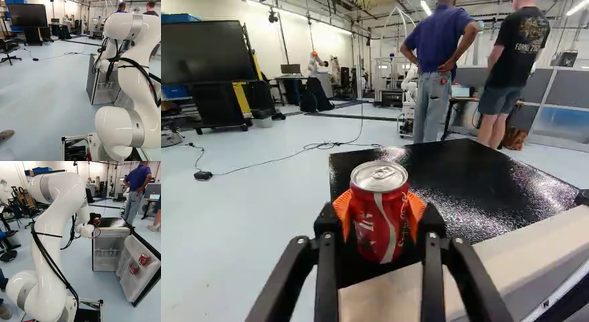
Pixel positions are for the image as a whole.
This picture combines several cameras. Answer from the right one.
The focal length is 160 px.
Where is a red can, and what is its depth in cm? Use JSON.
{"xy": [380, 212], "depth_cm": 15.7}
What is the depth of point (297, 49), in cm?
593.9
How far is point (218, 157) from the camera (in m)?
2.221
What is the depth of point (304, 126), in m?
3.714
